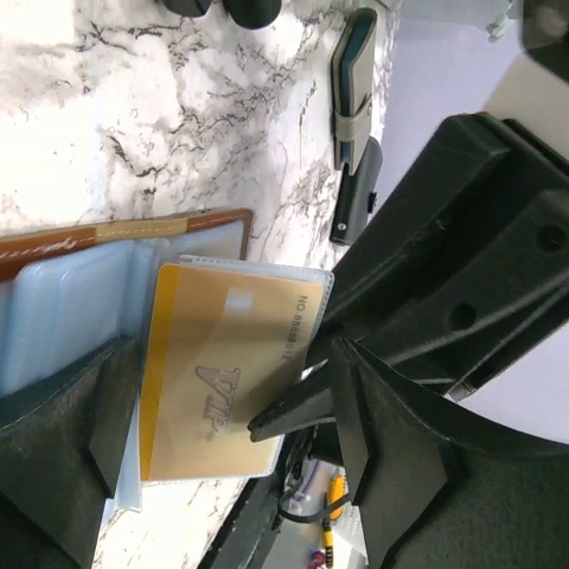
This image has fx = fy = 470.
Q1. width check, the tan card at 231,332 vs 3 centimetres: is it wider
a. No
b. Yes
A1. b

Q2. Depth to the tan card at 231,332, please.
a. 14.9 centimetres
b. 8.5 centimetres
A2. a

